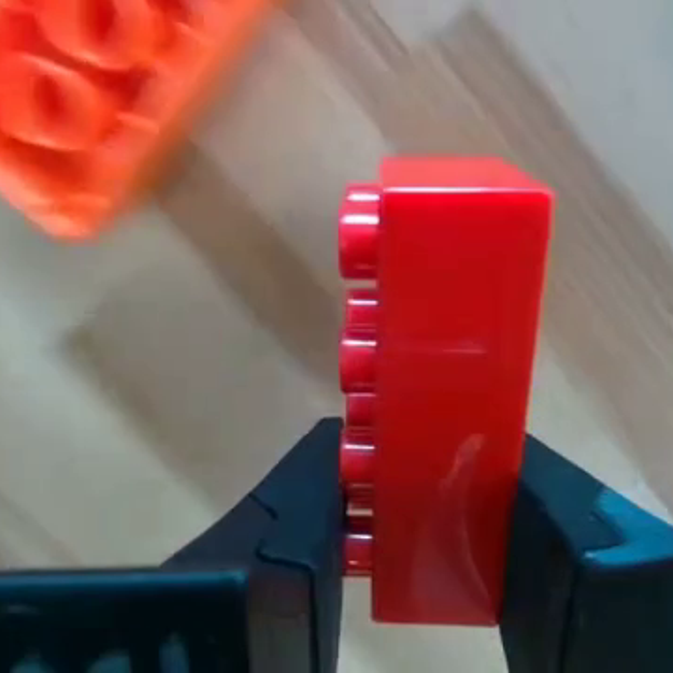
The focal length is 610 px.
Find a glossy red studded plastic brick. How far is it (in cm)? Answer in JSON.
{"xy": [443, 230], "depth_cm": 6.8}
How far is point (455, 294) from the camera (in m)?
0.071
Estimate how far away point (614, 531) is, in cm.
6.5
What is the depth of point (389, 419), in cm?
7.6
